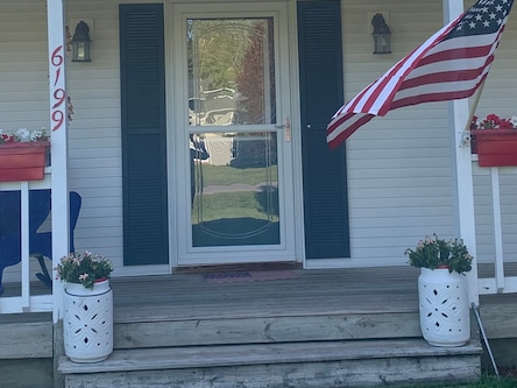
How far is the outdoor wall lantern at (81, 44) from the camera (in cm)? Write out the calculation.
Edge pixels: (81, 20), (81, 63)
Actual size ≈ 30.3 cm
Size in pixels = 63 - 20 = 43 px
Focal length ≈ 970 px
Distance from the camera = focal length * actual size / size in pixels = 970 * 30.3 / 43 = 683.5 cm
